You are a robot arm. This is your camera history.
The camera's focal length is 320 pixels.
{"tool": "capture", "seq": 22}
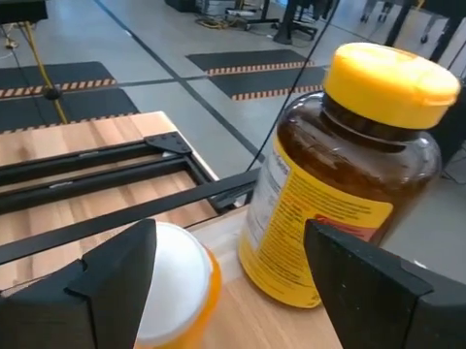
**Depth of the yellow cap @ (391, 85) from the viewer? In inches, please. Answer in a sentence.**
It's 4.6 in away.

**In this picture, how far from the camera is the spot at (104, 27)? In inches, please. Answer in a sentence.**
I'd estimate 140.5 in.

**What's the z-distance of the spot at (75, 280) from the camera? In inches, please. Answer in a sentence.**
It's about 2.4 in away.

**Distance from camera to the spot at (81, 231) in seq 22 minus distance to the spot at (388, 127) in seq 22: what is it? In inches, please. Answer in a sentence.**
The spot at (81, 231) in seq 22 is 1.5 in farther back.

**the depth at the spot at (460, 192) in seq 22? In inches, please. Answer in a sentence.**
The camera is 88.5 in from the spot at (460, 192) in seq 22.

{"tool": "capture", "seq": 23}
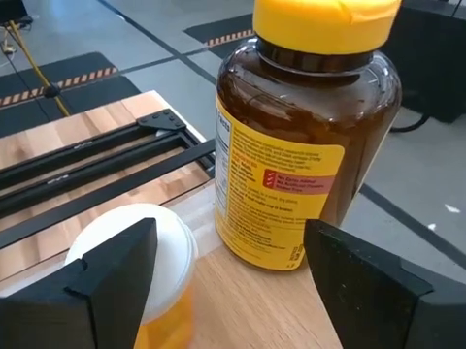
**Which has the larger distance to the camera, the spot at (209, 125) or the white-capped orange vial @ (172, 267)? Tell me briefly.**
The spot at (209, 125), by depth.

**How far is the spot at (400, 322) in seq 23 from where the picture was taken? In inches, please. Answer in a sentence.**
The spot at (400, 322) in seq 23 sits about 2.6 in away.

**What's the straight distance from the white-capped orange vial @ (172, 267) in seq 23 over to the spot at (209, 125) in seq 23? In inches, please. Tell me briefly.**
Estimated: 77.9 in.

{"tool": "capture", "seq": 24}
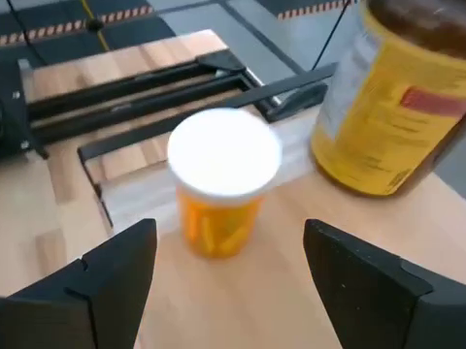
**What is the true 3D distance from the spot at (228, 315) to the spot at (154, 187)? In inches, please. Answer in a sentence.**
I'd say 3.3 in.

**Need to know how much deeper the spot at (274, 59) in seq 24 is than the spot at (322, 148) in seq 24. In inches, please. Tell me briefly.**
Estimated 77.2 in.

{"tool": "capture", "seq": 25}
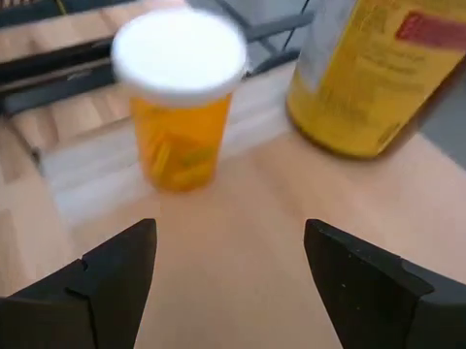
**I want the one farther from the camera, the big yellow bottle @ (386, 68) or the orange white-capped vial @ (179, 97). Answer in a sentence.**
The big yellow bottle is further away.

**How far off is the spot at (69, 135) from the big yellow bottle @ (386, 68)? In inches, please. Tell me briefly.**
12.9 in

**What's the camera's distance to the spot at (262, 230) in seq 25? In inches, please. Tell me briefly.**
Depth: 5.7 in.

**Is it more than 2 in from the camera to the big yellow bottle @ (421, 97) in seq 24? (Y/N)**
Y.

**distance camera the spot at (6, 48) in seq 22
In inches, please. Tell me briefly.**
102.9 in from the camera.

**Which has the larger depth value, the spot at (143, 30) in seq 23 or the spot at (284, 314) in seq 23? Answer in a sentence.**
It would be the spot at (143, 30) in seq 23.

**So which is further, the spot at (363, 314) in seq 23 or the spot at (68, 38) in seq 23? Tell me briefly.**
The spot at (68, 38) in seq 23.

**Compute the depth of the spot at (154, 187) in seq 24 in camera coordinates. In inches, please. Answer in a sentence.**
I'd estimate 7.4 in.

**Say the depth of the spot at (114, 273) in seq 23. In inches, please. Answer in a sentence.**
It's 2.6 in away.

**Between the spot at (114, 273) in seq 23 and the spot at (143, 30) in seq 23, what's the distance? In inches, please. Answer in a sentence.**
It's about 141.4 in.

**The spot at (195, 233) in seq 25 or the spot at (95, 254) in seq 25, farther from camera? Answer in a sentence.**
It's the spot at (195, 233) in seq 25.

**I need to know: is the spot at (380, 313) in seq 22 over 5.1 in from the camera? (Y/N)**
N.

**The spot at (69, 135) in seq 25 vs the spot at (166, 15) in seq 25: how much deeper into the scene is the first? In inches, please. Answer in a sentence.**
The spot at (69, 135) in seq 25 sits 9.0 in further back.

